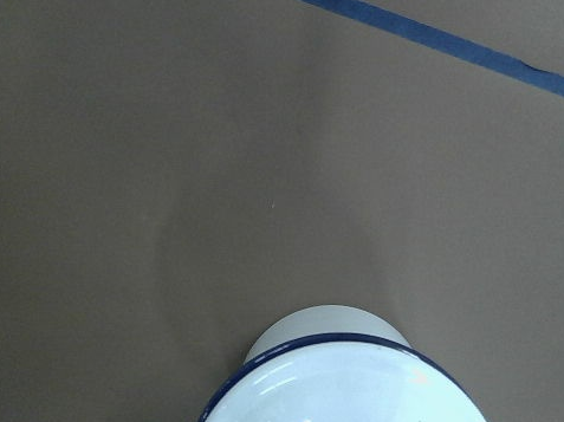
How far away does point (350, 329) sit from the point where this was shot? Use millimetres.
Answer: Maybe 245 mm.
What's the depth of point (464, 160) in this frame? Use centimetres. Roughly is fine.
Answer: Looks like 28 cm.
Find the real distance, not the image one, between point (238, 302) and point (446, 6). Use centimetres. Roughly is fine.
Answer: 18 cm
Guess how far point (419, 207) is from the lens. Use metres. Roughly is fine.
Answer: I'd estimate 0.28 m.
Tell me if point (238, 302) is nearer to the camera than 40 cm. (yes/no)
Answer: yes
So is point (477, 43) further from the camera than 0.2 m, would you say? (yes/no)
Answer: yes
